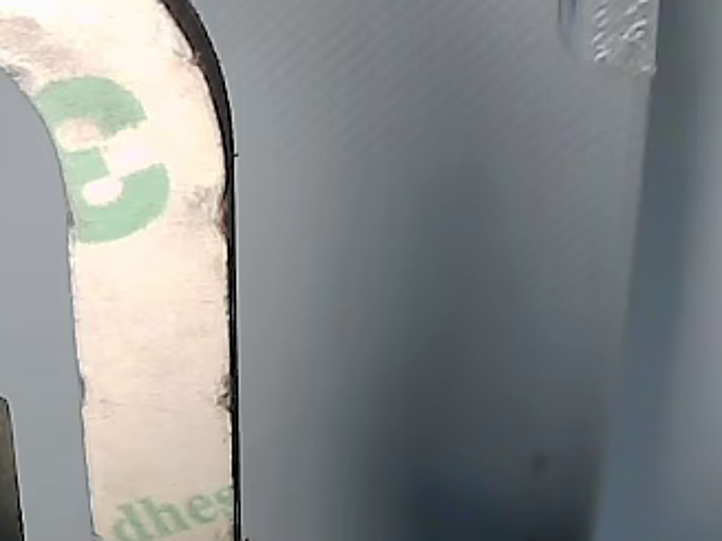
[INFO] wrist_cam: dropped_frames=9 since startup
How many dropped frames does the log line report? The log line reports 9 dropped frames.
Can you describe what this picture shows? It is a close-up of a curved, pale strip with green printing and a dark edge, against a smooth blue-grey surface, with a bit of clear, bumpy material at the top right.
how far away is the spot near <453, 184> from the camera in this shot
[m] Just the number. 0.158
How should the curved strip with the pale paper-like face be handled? Hold it gently by its edges so the pale face doesn't get torn or peeled.
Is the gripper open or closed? I can't tell, because the photo doesn't clearly show the gripper's jaws.
